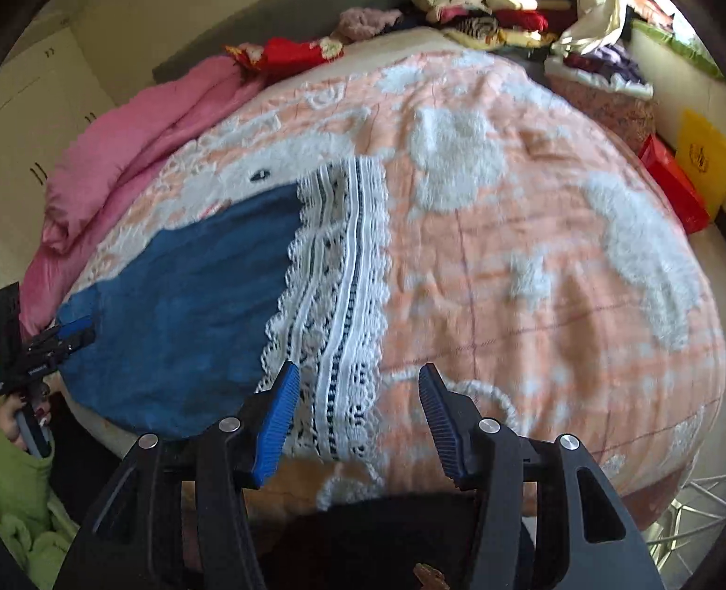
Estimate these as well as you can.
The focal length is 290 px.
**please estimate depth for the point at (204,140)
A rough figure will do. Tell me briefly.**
The point at (204,140) has a depth from the camera of 0.54 m.

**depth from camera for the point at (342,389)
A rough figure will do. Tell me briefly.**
Seen from the camera, the point at (342,389) lies at a depth of 0.12 m.

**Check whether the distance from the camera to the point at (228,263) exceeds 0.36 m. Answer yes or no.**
no

